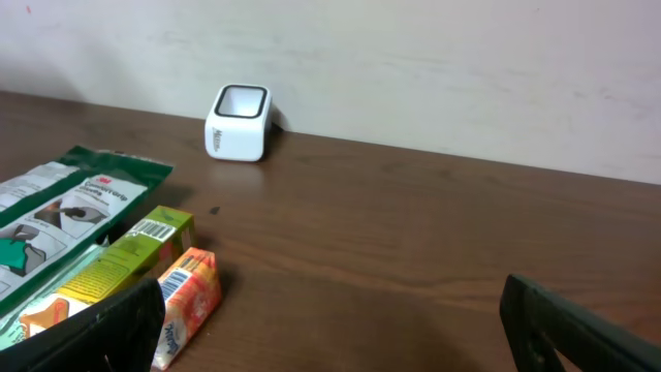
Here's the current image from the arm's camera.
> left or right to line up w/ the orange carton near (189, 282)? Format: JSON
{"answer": "left"}
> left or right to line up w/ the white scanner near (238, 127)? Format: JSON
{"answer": "left"}
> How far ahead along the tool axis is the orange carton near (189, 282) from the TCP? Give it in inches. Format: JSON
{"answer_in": 4.6}
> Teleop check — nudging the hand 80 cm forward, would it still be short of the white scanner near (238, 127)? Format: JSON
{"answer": false}
